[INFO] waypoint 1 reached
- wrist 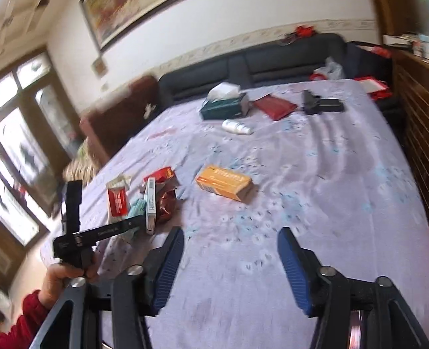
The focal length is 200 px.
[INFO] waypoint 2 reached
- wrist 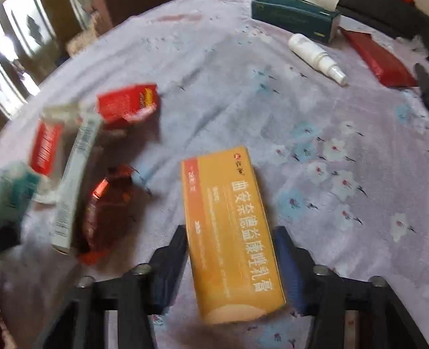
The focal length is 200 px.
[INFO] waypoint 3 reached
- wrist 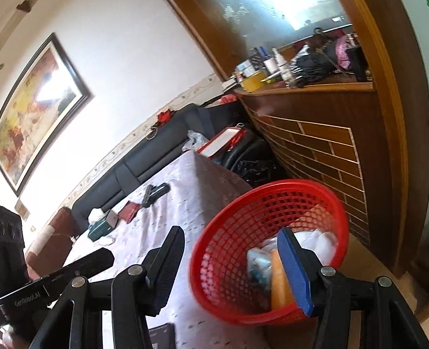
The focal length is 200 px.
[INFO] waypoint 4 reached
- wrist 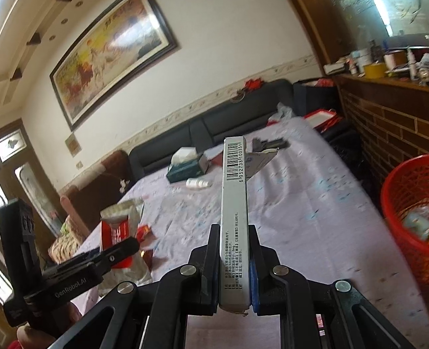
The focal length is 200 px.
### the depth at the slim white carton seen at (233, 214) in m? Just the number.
0.10

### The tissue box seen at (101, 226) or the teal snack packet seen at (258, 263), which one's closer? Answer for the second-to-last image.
teal snack packet

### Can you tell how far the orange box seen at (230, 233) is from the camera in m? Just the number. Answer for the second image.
0.11

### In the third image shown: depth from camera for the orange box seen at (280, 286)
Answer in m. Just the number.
0.23

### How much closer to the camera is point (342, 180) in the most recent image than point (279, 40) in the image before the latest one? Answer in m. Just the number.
0.31

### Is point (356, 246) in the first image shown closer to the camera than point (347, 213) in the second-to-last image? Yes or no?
Yes.

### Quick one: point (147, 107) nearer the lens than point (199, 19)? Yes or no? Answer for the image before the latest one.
No.

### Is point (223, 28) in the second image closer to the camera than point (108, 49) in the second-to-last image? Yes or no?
Yes.

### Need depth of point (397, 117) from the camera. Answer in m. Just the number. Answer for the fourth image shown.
0.49

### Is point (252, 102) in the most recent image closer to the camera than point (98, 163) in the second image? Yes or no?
No.

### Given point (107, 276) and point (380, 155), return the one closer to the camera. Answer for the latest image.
point (107, 276)

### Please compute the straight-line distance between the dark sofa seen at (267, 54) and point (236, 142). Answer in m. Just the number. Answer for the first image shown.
1.26

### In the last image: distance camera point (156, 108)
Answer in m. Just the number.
2.01

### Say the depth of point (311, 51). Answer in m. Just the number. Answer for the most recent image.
1.45

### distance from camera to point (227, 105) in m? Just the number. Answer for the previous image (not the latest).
1.37

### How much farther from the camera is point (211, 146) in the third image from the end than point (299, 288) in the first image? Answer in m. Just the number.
0.10

